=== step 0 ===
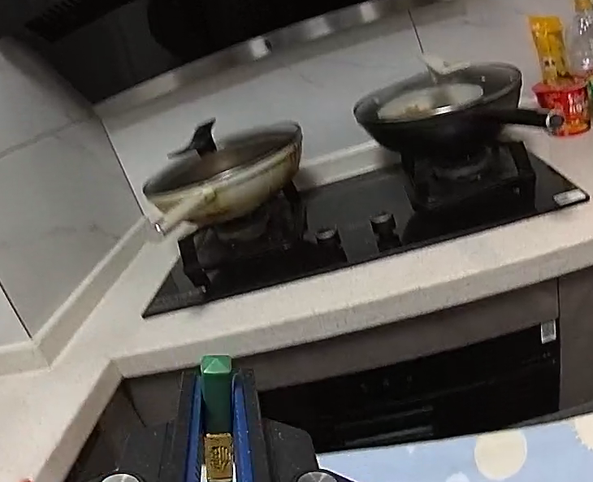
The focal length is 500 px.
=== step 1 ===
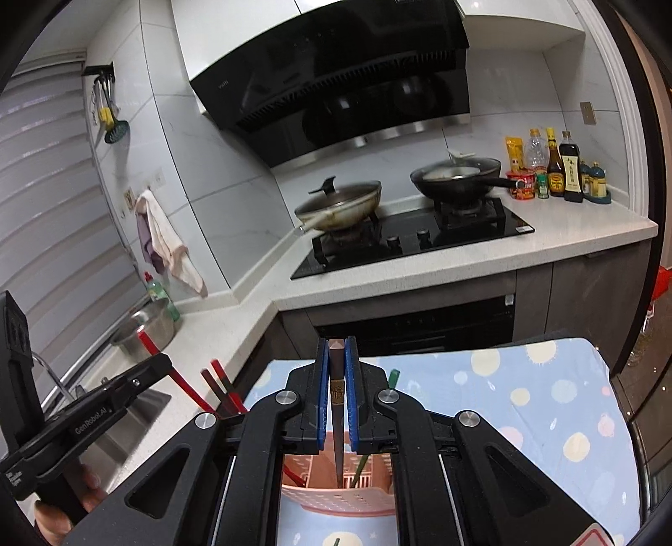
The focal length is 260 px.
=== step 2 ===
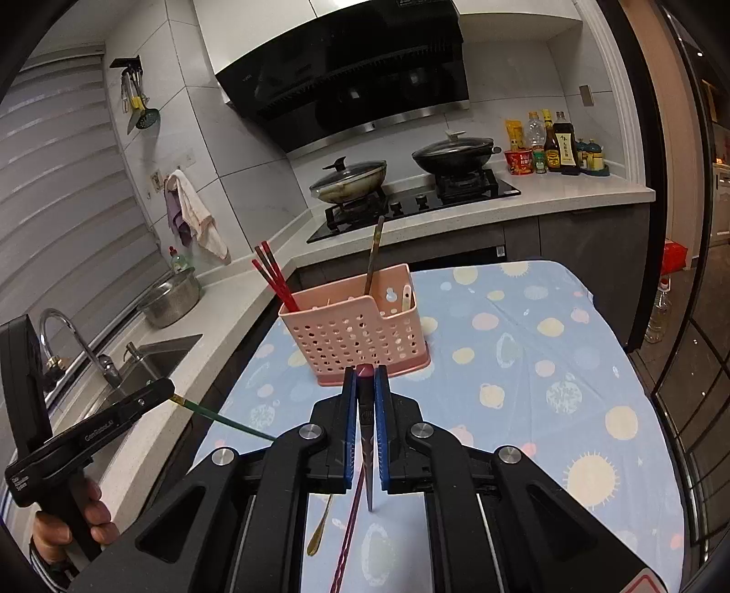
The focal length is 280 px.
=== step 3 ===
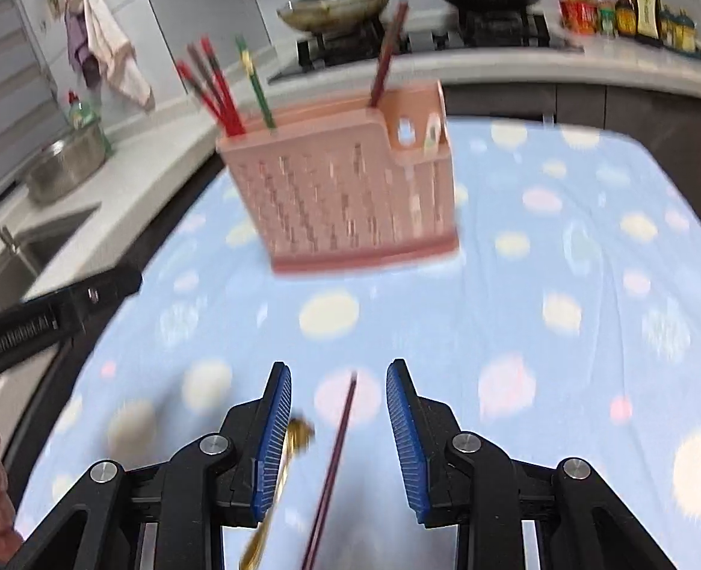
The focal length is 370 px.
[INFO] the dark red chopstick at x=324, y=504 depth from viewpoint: 20.5cm
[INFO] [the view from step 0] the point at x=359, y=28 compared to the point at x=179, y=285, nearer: The point at x=179, y=285
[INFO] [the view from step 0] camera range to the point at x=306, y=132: 116.5cm
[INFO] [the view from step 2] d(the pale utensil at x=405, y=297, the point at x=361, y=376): 29.9cm
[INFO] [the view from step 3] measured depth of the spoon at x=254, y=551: 18.6cm
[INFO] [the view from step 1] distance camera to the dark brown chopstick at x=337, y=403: 11.4cm
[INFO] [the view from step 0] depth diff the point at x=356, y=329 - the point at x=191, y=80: -40.5cm
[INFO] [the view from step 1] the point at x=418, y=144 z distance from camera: 94.0cm
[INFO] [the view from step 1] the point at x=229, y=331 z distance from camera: 65.2cm
